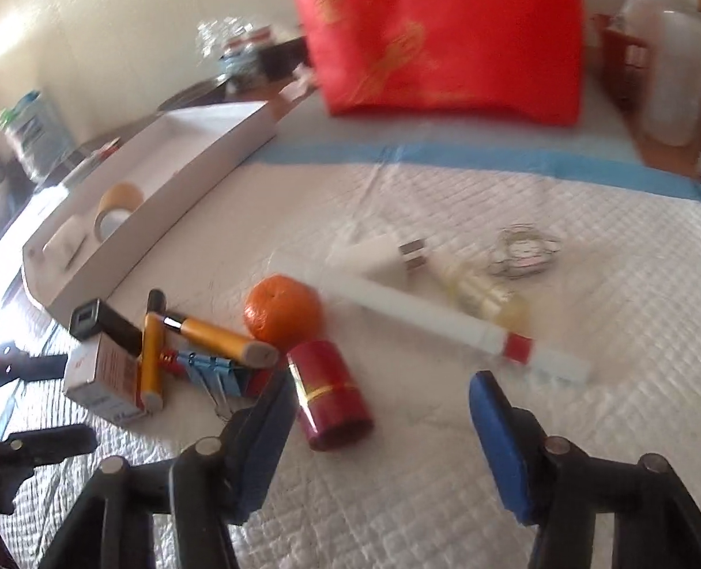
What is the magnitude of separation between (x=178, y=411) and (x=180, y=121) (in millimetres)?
447

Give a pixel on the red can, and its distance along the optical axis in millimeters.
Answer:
[328,394], 139 millimeters

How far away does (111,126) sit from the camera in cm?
112.0

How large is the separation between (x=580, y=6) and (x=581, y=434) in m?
0.30

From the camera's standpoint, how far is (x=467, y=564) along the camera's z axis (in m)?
0.10

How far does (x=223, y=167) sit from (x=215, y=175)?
1.2cm

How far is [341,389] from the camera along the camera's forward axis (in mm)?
142

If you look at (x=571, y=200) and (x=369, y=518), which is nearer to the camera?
(x=369, y=518)

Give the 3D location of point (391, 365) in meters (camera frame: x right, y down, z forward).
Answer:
(0.019, 0.039, 0.166)

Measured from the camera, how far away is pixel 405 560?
10.7 centimetres

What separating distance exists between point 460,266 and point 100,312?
0.20 m

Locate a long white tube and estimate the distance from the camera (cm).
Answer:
(444, 313), 15.1 cm

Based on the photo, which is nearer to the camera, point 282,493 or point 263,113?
point 282,493

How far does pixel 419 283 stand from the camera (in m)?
0.19

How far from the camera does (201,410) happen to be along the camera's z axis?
6.77 inches

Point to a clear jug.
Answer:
[674, 71]

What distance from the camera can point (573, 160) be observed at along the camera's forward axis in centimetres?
23.2

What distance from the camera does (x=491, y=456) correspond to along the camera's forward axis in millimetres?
86

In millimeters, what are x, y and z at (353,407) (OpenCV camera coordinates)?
(0, 49, 138)

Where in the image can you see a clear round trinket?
[524, 247]
